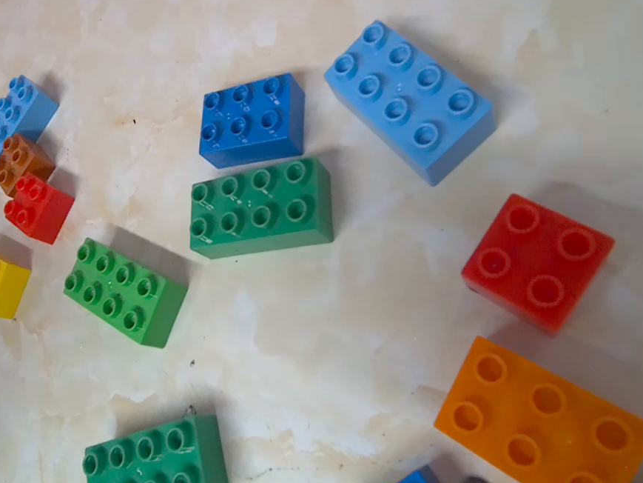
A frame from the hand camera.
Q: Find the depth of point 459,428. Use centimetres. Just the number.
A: 17.3
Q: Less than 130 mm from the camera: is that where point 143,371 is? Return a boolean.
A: False
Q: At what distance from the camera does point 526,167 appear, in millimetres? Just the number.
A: 215
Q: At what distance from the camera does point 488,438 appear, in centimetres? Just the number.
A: 17.4
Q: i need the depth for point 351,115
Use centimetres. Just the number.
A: 25.0
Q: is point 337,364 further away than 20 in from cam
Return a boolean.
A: False
